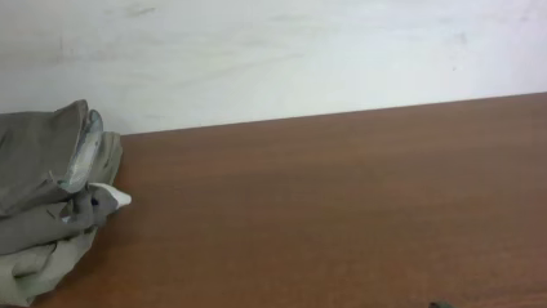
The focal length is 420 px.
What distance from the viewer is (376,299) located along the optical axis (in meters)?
0.325

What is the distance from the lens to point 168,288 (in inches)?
13.11

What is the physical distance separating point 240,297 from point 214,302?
2.1 centimetres

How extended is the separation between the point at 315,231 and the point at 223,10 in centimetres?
32.4

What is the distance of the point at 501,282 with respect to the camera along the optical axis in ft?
1.125

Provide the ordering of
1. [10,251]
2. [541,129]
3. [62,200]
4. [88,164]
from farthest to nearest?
[541,129] → [88,164] → [62,200] → [10,251]

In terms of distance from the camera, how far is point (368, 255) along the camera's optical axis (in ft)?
1.219

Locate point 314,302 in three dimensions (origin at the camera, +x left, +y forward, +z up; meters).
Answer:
(-0.031, 0.323, -0.115)

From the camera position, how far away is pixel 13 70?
0.534 m

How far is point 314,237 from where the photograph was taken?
0.394m

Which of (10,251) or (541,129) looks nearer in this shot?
(10,251)

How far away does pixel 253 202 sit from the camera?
1.460 ft

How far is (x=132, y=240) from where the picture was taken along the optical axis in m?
0.389

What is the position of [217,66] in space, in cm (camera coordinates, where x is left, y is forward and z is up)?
(8.0, 59.0, 12.3)

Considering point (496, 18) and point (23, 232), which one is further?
point (496, 18)

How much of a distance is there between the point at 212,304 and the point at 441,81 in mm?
516

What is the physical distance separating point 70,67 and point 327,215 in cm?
39.5

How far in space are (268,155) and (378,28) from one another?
244mm

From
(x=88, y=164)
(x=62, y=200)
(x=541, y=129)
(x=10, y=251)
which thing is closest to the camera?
(x=10, y=251)

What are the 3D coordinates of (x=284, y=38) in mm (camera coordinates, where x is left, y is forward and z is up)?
(-13, 593, 159)

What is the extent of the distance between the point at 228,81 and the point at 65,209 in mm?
328

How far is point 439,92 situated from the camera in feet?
2.231

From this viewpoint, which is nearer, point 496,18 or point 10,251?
point 10,251
